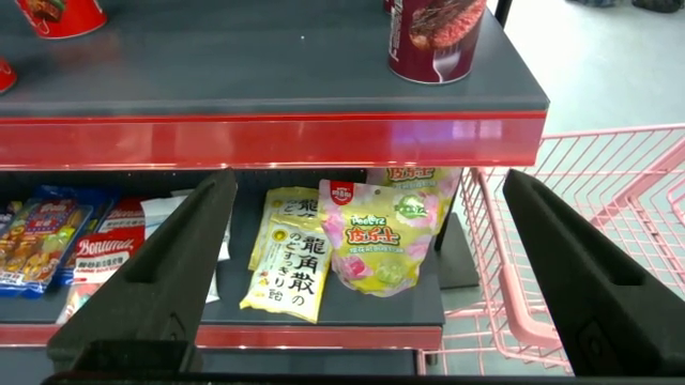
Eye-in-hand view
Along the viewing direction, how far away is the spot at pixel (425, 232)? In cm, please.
48.7 centimeters
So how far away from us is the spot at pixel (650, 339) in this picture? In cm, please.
6.5 centimeters
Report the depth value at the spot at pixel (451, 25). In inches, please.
9.1 inches
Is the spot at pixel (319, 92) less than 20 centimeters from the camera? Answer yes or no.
no
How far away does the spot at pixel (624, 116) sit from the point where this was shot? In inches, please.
71.4 inches
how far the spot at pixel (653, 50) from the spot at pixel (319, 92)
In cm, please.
292.1 centimeters
